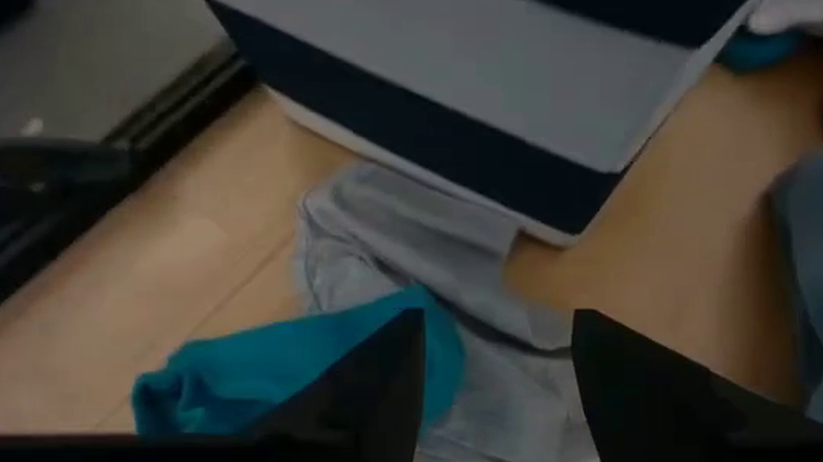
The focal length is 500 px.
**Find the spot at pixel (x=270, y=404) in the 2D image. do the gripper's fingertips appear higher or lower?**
In the 2D image, the gripper's fingertips appear higher than the spot at pixel (x=270, y=404).

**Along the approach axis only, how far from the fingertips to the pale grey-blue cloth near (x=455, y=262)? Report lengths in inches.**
5.4 inches from the fingertips.

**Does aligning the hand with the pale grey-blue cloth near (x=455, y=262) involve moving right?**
no

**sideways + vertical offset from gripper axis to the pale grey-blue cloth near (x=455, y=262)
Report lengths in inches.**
You'd move 0.4 inches to the left and 1.5 inches down.

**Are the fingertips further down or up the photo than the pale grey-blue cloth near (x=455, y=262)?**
The fingertips are further down in the photo.

